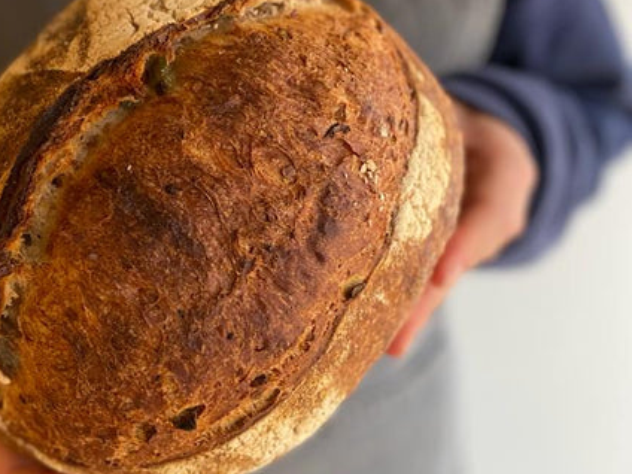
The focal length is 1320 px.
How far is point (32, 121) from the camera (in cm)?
53.6
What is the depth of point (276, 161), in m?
0.52
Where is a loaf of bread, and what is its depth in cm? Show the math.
Location: (187, 221)
Edge pixels: (8, 435), (365, 6)
Size in pixels = sqrt((365 - 8)**2 + (435 - 6)**2) = 558 px
True size ~ 22.5 cm
Distance from the camera = focal length * true size / size in pixels = 1320 * 22.5 / 558 = 53.2 cm
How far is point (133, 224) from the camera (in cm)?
51.2
